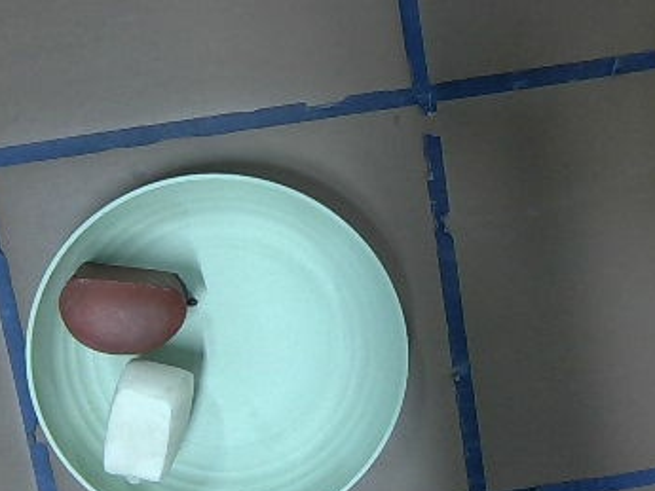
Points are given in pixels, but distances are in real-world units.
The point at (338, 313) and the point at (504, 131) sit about 5.3 inches from each other.
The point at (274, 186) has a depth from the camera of 18.3 inches.
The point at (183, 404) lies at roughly 18.5 inches from the camera.
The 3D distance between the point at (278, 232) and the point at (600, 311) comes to 7.5 inches.
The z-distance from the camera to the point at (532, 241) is 19.5 inches.
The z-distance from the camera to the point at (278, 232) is 19.0 inches.
